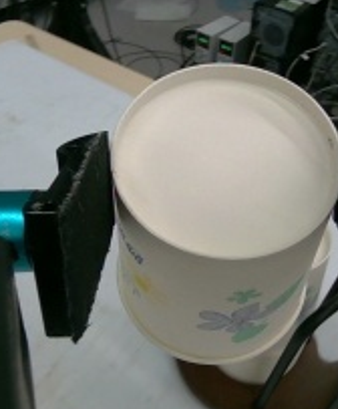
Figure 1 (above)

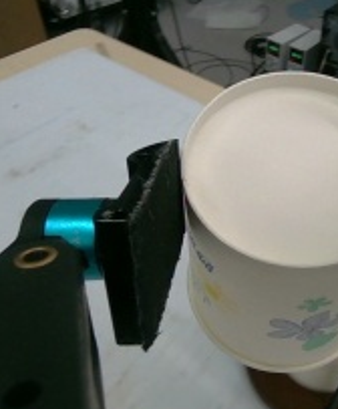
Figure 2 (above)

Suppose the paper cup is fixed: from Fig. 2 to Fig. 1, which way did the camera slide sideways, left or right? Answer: right
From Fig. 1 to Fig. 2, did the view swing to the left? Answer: yes
